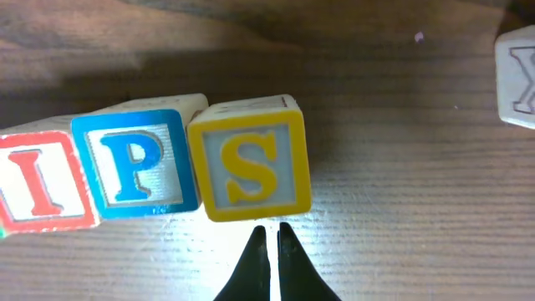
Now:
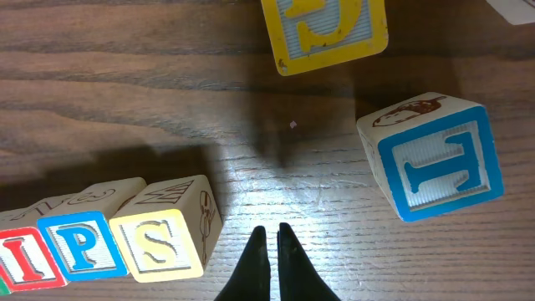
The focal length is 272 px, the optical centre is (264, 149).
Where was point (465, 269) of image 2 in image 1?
out of view
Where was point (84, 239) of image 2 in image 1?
[141, 154]
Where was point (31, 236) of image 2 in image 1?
[58, 145]
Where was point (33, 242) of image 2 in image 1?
[58, 155]
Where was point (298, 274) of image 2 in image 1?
on the gripper
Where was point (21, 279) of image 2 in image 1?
[27, 215]
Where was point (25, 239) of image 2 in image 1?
[44, 152]
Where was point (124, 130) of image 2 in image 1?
[193, 24]
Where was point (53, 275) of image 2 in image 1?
[80, 209]
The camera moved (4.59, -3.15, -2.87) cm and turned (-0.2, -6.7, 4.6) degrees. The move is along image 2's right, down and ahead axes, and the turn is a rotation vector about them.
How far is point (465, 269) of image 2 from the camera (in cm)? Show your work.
Same point in image 1: out of view, so can't triangulate
Depth ≈ 12.2 cm
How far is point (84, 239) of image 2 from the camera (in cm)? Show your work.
Same point in image 1: (141, 154)
Lens distortion: small
With the camera's turn undone = (141, 154) rotated by (0.2, 6.7, -4.6) degrees = (178, 161)
Disparity in x = 178 - 84 = 94 px
Pixels from centre = 178 - 264 = -86 px
Depth = (focal length · move right - pixels from centre · move ahead) / disparity = (272 · 4.59 - (-86) · (-2.87)) / 94 = (1248.48 - 246.82) / 94 = 1001.66 / 94 = 10.7 cm
